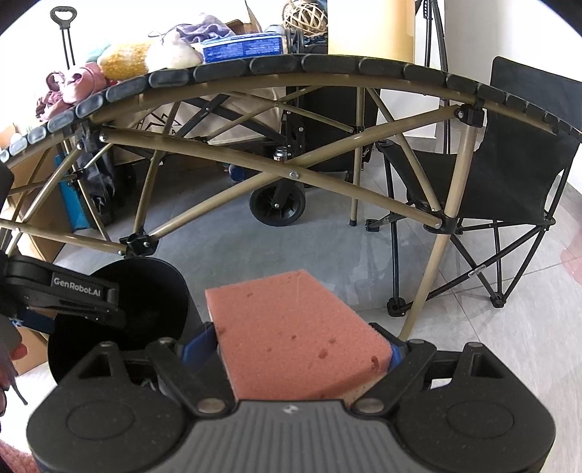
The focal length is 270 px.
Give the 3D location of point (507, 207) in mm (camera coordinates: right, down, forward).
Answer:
(409, -105, 387)

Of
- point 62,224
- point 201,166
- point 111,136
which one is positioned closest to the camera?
point 111,136

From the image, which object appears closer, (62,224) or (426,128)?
(62,224)

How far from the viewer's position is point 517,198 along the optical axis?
0.40 metres

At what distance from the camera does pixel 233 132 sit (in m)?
0.68

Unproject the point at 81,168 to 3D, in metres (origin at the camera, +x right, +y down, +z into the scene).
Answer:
(-0.625, -0.277, 0.583)

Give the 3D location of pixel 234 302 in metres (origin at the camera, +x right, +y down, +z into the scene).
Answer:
(-0.030, 0.020, 0.136)

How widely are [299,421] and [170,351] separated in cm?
5.4

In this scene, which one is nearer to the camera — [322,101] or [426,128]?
[322,101]

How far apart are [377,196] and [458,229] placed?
67.9 cm

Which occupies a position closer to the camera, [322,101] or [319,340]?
[319,340]

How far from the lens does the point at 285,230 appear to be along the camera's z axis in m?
0.82

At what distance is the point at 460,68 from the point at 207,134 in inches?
84.29

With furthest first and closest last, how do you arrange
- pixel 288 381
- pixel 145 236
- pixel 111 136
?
pixel 145 236 > pixel 111 136 > pixel 288 381

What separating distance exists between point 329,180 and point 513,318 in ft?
2.16

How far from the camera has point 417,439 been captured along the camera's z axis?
4.1cm

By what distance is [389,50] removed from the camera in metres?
0.28

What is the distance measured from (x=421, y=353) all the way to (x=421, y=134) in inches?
62.53

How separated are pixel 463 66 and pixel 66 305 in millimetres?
2580

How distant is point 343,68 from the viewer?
122 millimetres

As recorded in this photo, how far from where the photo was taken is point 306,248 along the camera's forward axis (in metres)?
0.76

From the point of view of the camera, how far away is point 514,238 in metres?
0.76

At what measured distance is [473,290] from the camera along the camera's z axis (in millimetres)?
613
